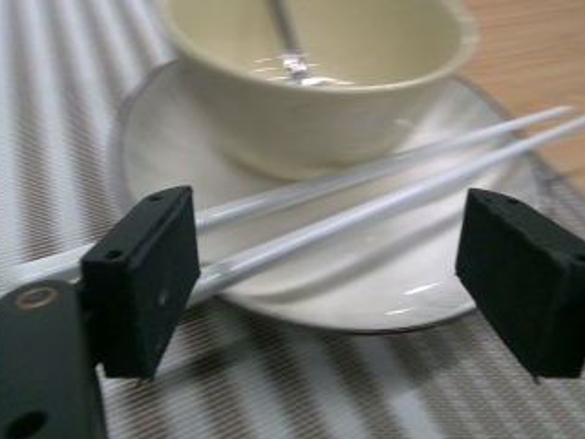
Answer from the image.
1. Guess how far the point at <214, 247> is from the lens.
0.159 meters
2. I need to know: is the point at <282, 244> nearer the camera than the point at <99, 68> is?
yes
3. How far away does the point at <476, 48> sit from the point where this was shot?
0.304 meters
